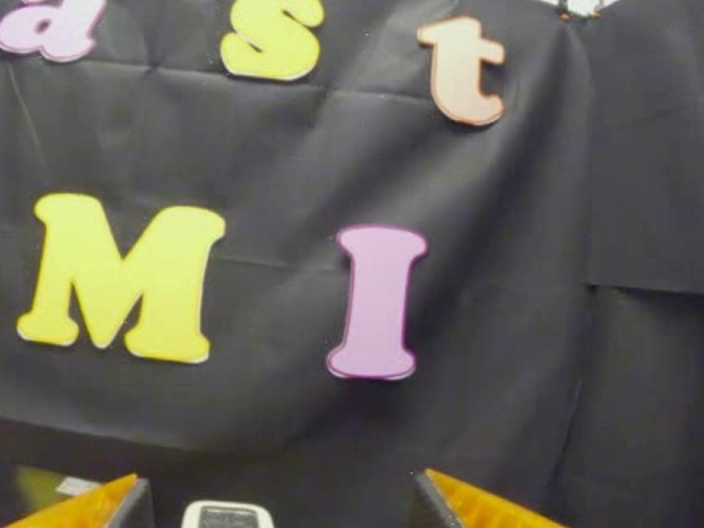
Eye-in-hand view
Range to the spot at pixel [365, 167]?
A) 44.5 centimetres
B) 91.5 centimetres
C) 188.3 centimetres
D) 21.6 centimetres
B
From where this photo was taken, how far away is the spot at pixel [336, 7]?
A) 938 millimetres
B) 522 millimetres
A
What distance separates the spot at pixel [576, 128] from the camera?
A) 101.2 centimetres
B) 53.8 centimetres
A
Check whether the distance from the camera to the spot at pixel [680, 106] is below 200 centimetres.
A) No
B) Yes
B
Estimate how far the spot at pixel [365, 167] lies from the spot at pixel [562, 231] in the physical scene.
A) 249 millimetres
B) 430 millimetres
B
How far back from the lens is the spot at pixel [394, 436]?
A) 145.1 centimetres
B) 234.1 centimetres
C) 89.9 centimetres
C
